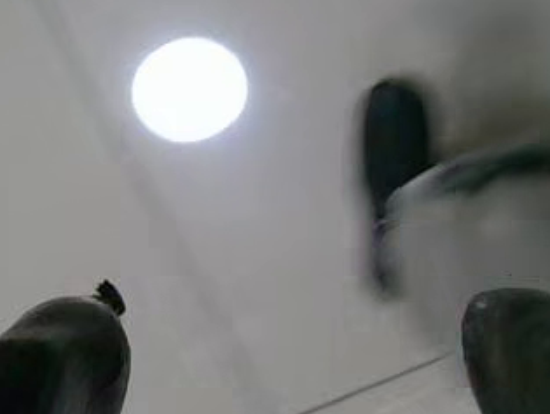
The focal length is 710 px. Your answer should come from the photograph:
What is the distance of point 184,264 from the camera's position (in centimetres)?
66.7

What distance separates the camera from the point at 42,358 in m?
0.071

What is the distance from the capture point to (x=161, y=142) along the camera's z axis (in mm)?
641

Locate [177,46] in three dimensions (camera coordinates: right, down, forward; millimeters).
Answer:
(-84, -137, 614)

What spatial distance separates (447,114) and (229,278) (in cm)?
24.6

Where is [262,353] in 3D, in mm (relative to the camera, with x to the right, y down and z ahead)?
(-12, 143, 682)

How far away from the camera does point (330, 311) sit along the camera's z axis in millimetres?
673

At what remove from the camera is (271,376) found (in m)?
0.686

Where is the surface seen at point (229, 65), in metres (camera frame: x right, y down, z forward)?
(-0.040, -0.120, 0.615)

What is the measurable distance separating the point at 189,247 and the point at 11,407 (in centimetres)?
60.1

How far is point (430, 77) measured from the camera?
0.632m

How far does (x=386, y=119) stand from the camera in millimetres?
517

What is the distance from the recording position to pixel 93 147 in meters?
0.648

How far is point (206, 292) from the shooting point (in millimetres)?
673
